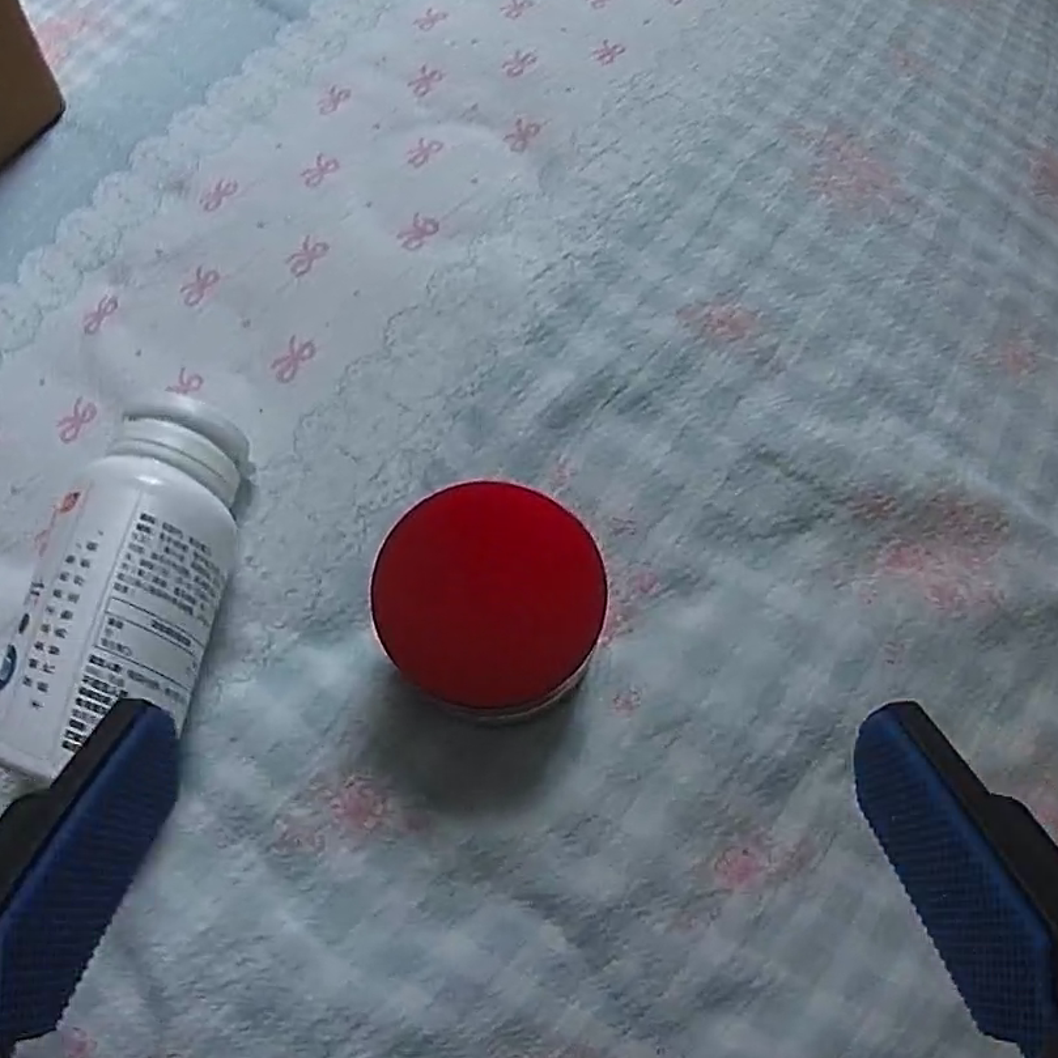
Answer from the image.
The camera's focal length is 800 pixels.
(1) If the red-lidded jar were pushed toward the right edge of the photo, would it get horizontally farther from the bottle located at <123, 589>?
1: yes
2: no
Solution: 1: yes
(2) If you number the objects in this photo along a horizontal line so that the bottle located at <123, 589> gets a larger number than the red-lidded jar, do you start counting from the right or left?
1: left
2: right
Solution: 2: right
